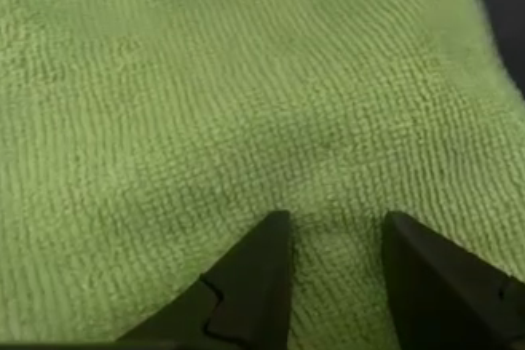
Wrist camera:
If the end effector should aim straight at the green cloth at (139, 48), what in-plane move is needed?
Left 4.7 centimetres, then up 3.6 centimetres.
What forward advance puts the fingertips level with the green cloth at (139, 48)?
2.8 centimetres.
